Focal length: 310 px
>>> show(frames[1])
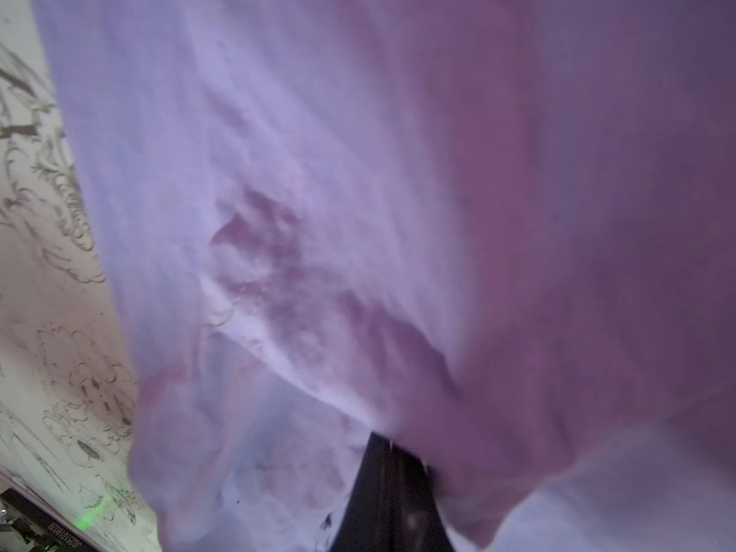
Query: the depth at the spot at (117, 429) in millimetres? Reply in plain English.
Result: Looks like 221 millimeters.
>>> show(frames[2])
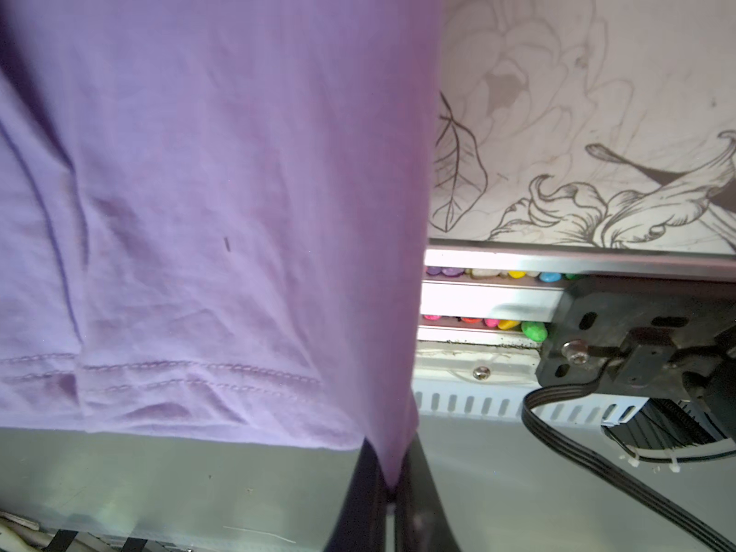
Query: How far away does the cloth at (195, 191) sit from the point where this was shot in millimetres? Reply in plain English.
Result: Its depth is about 121 millimeters.
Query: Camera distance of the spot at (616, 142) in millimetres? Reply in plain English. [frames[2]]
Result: The depth is 105 millimeters.
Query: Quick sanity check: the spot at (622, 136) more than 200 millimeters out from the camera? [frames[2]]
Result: Nope
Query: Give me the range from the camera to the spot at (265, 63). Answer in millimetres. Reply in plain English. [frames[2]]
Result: Roughly 98 millimeters.
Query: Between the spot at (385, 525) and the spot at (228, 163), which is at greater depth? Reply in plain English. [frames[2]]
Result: The spot at (228, 163) is further.
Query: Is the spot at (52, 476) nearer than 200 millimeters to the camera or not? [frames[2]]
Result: Nope
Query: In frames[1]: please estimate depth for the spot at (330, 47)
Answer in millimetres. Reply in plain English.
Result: Roughly 72 millimeters.
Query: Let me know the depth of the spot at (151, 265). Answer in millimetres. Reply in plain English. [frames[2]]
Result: That's 138 millimeters.
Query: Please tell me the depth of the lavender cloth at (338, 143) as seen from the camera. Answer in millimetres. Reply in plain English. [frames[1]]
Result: It's 78 millimeters away.
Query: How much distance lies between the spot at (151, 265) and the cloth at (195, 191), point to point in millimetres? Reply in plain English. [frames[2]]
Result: Best guess: 41 millimeters.
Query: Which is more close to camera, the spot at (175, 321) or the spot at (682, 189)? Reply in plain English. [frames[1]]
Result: Pretty sure it's the spot at (682, 189).
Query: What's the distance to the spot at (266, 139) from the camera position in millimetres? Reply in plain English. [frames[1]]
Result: Looks like 85 millimeters.
